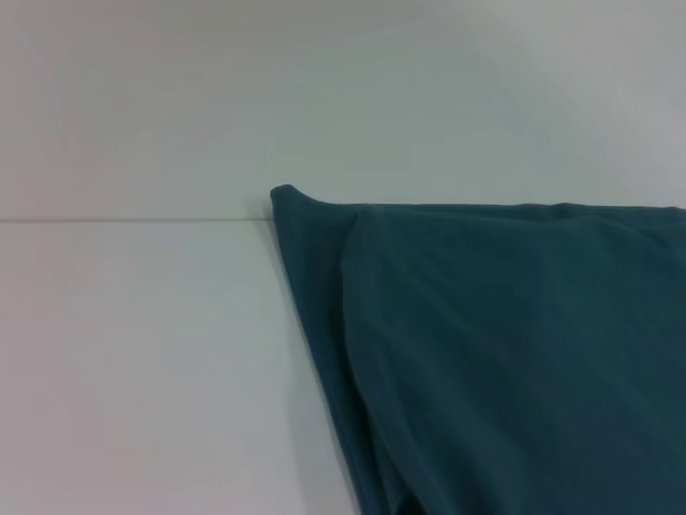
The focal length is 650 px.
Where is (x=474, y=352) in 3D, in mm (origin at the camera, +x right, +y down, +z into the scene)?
(61, 40, 290)

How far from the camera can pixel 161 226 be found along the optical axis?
0.319 metres

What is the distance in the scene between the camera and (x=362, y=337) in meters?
0.284

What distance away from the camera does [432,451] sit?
0.790 ft

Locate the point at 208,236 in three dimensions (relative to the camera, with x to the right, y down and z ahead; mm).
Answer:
(-63, -13, 320)

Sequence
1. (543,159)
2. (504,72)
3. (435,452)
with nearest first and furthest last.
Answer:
(435,452) < (543,159) < (504,72)

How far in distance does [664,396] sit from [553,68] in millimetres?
393

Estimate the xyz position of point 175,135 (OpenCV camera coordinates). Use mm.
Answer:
(-95, -74, 386)

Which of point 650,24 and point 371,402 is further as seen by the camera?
point 650,24

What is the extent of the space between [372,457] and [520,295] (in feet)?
0.432

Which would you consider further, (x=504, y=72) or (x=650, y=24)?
(x=650, y=24)

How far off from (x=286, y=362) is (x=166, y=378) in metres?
0.047

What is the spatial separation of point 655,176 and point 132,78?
0.365 meters

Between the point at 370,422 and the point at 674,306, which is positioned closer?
the point at 370,422

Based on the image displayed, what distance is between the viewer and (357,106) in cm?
46.0

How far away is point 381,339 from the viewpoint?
0.285 m

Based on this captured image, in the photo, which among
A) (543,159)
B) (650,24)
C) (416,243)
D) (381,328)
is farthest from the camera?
(650,24)

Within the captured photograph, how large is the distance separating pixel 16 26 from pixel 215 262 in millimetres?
277

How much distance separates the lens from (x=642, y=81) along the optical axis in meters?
0.622

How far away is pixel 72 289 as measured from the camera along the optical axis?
0.277m

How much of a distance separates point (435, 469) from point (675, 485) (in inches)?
3.62

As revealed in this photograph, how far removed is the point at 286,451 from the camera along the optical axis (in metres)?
0.233

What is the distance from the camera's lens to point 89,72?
42.6 centimetres
